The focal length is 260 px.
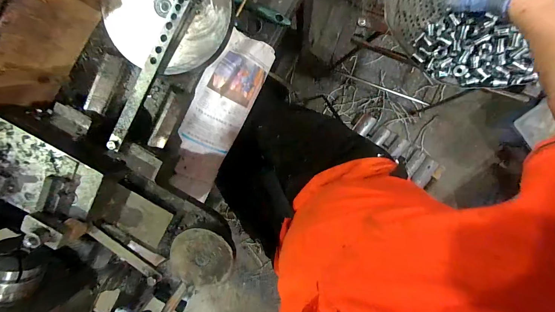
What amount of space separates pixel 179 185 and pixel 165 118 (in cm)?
17.8

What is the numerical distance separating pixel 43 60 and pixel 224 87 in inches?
13.53

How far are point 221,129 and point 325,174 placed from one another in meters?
0.227

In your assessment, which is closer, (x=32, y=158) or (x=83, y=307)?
(x=32, y=158)

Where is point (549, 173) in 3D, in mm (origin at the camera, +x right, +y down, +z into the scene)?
(238, 15, 229)

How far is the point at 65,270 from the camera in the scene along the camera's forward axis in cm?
43.5

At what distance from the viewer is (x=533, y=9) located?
0.326 metres

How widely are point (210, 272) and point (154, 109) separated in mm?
286

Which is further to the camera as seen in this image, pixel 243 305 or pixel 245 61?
pixel 243 305

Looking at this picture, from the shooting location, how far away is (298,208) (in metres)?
0.489

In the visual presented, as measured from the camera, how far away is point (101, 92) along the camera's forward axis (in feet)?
1.402

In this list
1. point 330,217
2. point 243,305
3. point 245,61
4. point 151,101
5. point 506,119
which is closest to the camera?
point 330,217

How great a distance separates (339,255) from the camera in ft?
0.898

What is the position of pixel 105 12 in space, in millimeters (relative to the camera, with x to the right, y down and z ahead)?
(-260, -216, 395)

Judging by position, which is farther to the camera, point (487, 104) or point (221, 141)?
point (487, 104)

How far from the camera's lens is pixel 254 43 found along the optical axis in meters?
0.492

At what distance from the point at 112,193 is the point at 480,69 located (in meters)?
0.708

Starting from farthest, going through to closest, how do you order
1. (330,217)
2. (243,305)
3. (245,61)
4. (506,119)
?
1. (243,305)
2. (506,119)
3. (245,61)
4. (330,217)

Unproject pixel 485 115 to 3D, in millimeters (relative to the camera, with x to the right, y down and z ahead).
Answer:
(918, -179, 1156)

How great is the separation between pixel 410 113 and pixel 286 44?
642 millimetres

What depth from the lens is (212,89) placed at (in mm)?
495

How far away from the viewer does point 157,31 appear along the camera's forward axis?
0.381 m

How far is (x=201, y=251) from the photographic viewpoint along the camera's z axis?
0.405 meters
